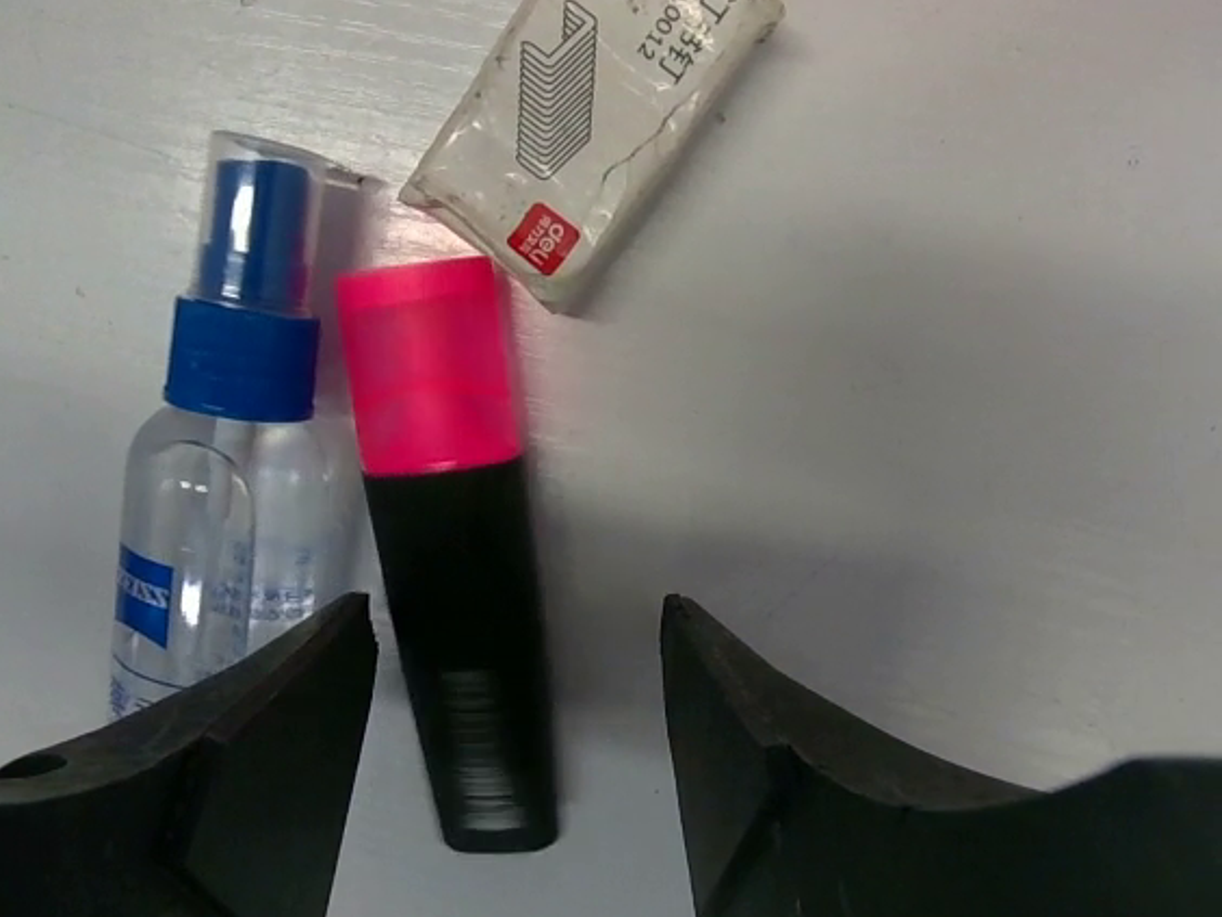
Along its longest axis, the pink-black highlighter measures 102 millimetres.
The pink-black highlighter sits 137 millimetres from the camera.
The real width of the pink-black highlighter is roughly 26 millimetres.
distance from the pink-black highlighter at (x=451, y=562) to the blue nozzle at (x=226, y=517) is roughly 35 millimetres
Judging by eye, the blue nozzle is 130 millimetres from the camera.
